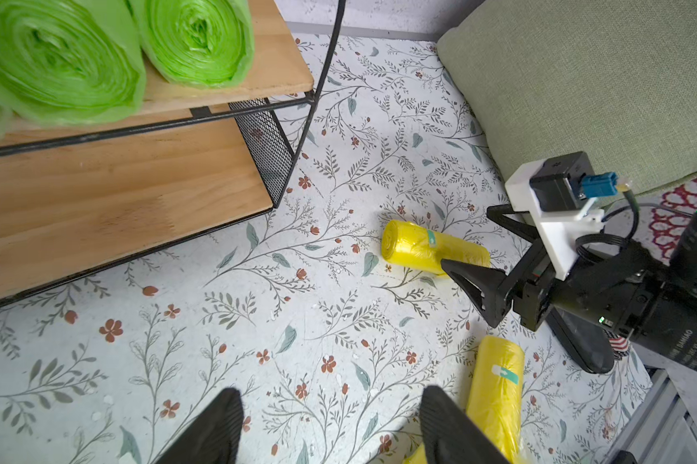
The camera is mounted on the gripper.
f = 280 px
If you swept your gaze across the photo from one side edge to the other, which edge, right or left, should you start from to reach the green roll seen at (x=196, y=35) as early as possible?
left
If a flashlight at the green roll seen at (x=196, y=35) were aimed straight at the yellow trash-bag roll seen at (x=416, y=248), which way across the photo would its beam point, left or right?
right
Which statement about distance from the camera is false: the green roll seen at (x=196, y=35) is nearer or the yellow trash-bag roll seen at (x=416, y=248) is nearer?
the yellow trash-bag roll is nearer
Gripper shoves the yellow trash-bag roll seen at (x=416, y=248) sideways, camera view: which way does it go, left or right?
right
